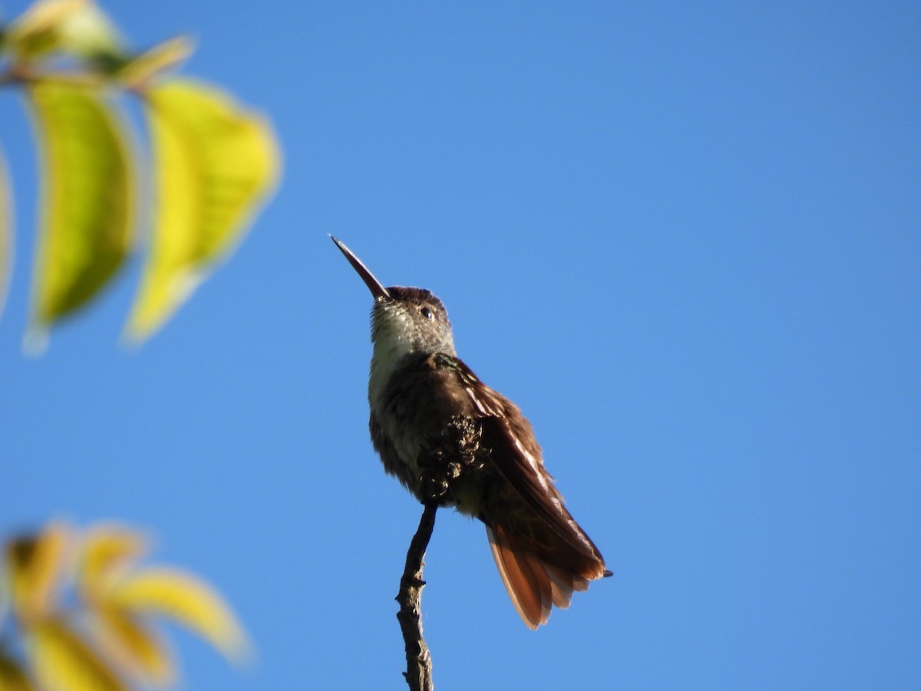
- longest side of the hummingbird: 0.098 m
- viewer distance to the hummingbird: 0.295 m
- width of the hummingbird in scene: 0.030 m
